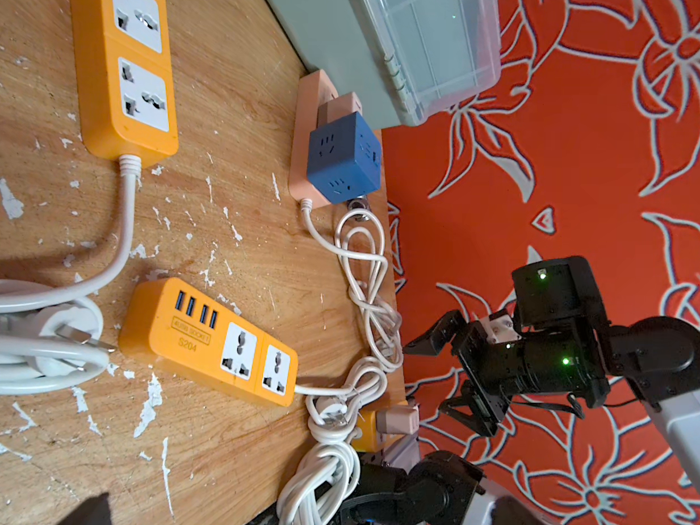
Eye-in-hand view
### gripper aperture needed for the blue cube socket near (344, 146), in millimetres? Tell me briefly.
83 millimeters

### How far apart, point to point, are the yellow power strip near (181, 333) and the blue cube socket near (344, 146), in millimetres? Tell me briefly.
Looks like 244 millimeters.

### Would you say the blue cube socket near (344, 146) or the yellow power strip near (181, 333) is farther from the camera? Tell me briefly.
That would be the blue cube socket.

